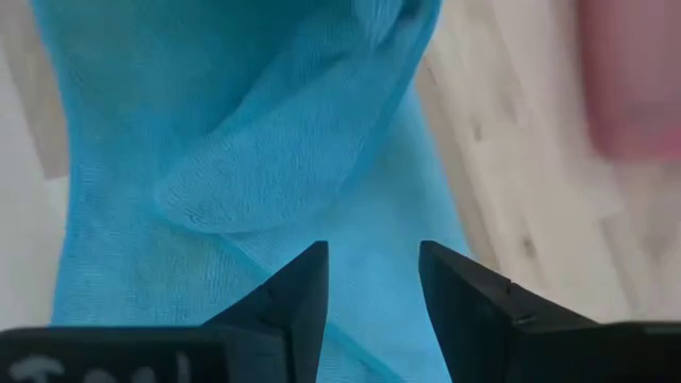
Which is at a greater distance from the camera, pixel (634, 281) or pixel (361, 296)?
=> pixel (634, 281)
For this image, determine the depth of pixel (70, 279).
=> approx. 16.5 centimeters
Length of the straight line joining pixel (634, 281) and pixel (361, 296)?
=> approx. 17.9 centimeters
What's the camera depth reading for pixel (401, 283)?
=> approx. 19.0 centimeters
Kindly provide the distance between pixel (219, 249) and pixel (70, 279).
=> approx. 7.1 centimeters
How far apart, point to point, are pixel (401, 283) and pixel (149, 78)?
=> approx. 17.2 centimeters
